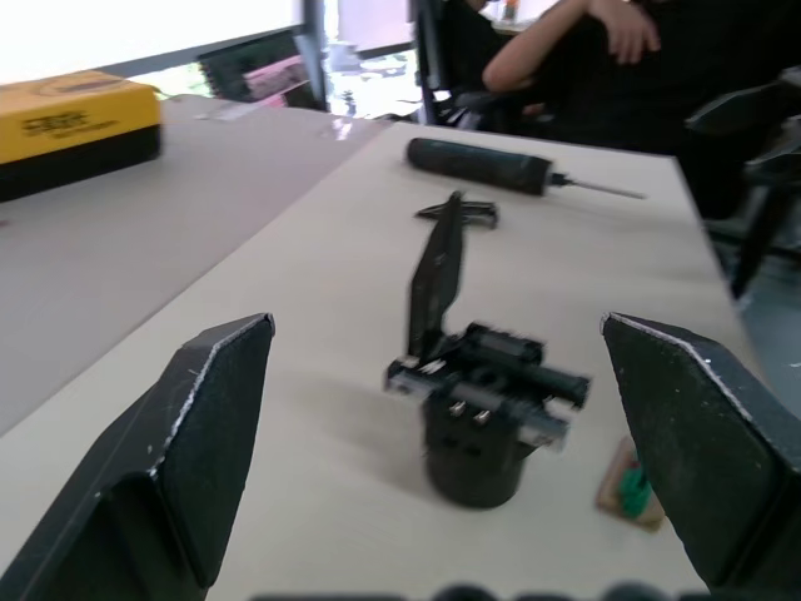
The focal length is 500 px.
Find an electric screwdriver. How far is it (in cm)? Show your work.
Position in the image: (527, 174)
Endpoints: (521, 192), (530, 155)
Size in the image = √((530 − 521)² + (192 − 155)²) = 38 px
Actual size ≈ 4.0 cm
Depth = focal length × actual size / size in the image = 500 × 4.0 / 38 = 52.6 cm
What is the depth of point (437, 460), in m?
0.211
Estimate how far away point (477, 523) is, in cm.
22.1
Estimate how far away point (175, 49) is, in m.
1.042
